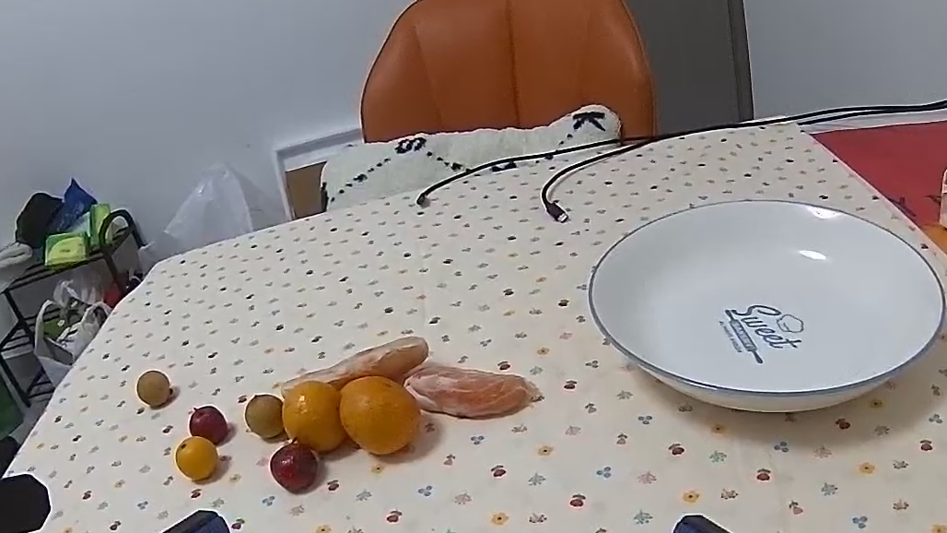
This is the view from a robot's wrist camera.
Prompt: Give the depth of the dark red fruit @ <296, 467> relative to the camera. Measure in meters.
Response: About 0.357 m.

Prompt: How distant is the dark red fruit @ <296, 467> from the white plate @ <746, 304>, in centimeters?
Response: About 28.1 cm.

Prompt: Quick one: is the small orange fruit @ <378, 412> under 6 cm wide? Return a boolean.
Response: True

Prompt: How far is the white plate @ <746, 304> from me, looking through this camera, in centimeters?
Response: About 39.5 cm.

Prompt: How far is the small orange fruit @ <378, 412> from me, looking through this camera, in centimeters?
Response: About 35.4 cm.

